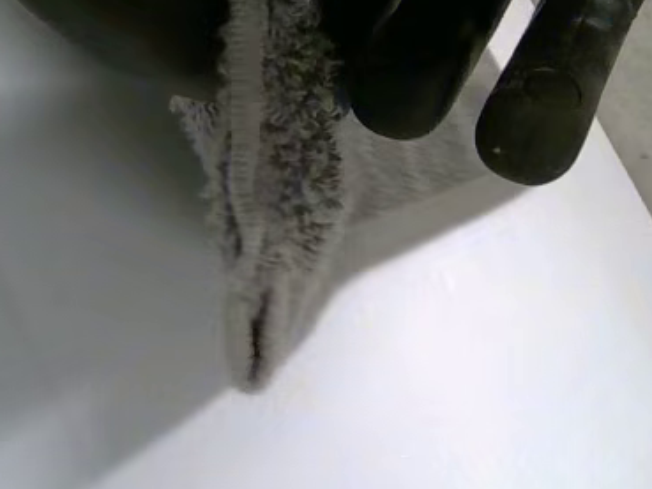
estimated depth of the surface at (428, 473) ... 25.0 centimetres
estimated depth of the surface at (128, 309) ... 18.6 centimetres
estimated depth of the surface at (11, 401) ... 15.8 centimetres
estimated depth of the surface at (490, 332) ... 31.0 centimetres
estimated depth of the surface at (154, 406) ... 18.3 centimetres
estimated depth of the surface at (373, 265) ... 26.9 centimetres
